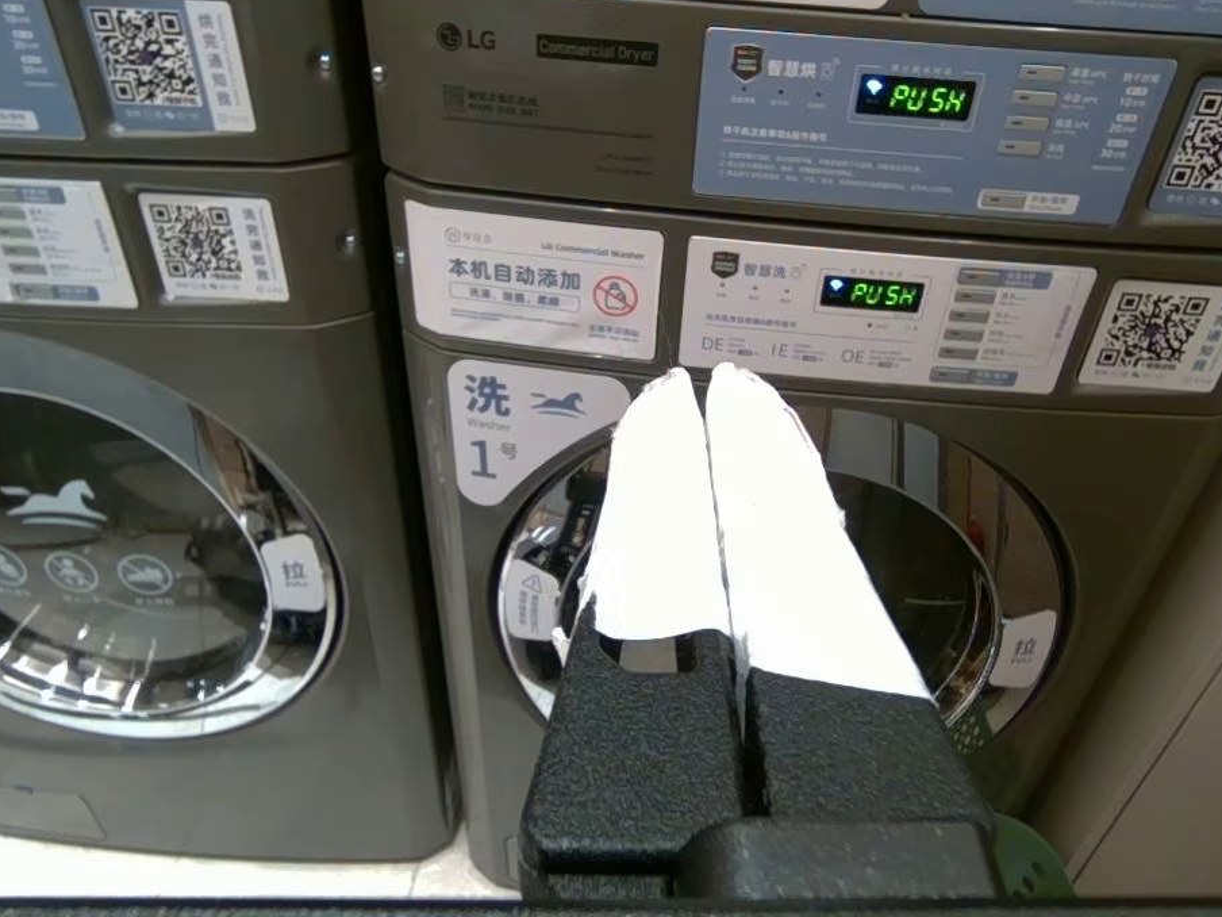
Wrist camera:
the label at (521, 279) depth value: 65.2 centimetres
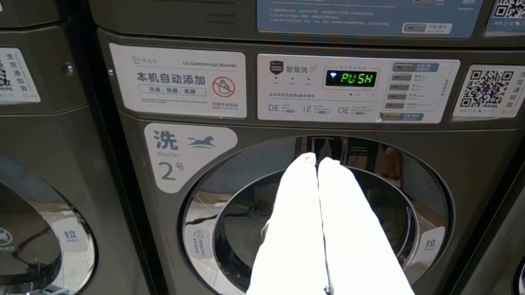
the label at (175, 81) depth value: 59.9 centimetres
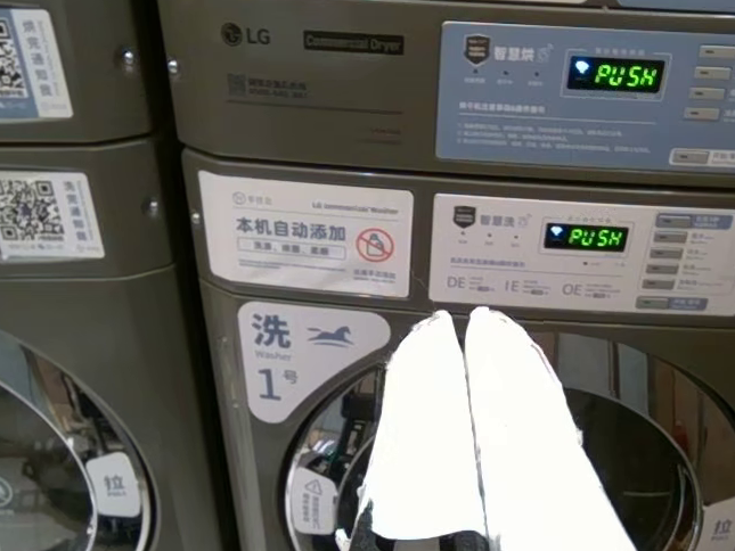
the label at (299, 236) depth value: 66.6 centimetres
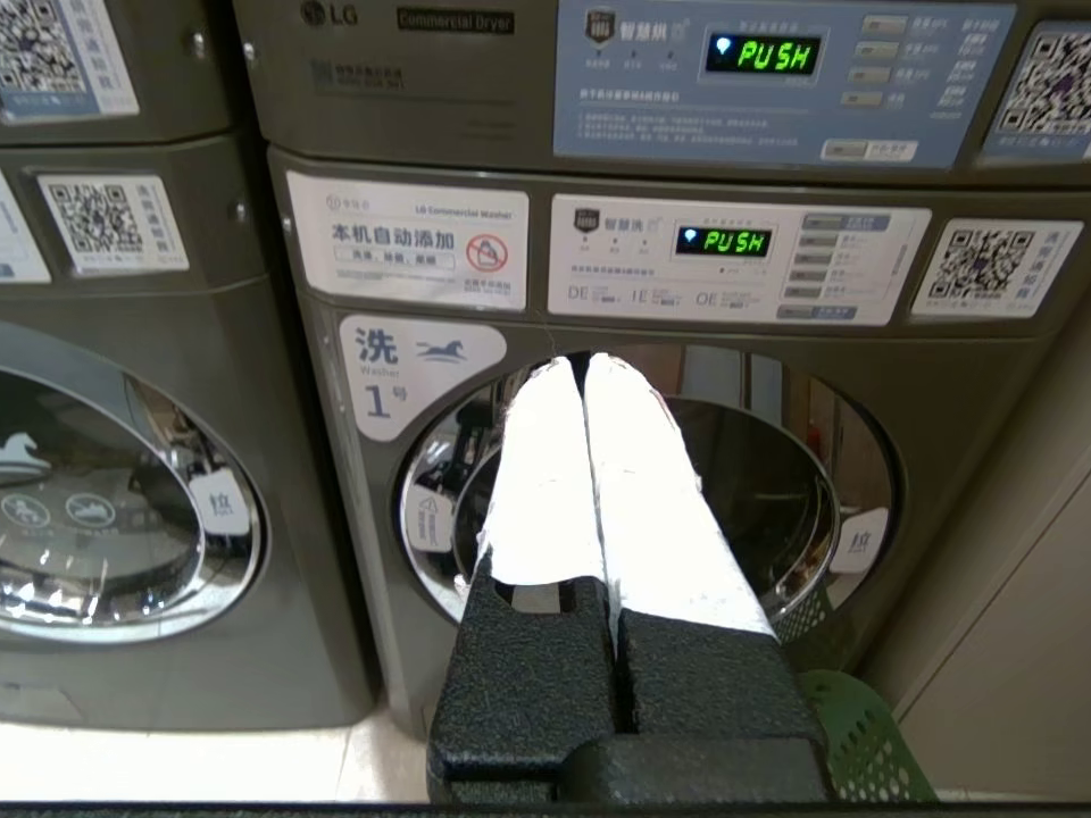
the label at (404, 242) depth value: 59.2 centimetres
